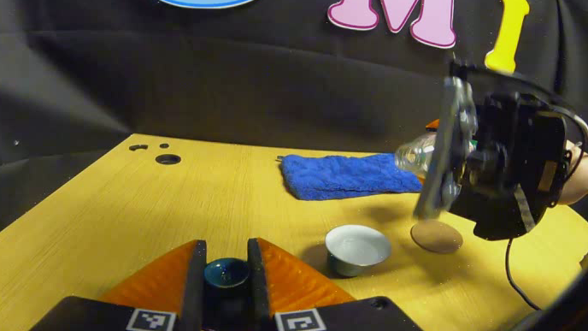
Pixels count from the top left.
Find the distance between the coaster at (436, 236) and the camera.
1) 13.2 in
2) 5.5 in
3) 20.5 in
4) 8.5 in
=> 2) 5.5 in
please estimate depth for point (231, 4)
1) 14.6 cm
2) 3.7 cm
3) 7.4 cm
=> 1) 14.6 cm
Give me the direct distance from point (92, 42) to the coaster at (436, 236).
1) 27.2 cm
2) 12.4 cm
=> 1) 27.2 cm
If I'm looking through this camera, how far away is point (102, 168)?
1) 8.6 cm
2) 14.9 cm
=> 2) 14.9 cm
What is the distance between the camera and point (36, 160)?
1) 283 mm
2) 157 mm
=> 2) 157 mm
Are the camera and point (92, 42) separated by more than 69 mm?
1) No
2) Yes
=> 2) Yes
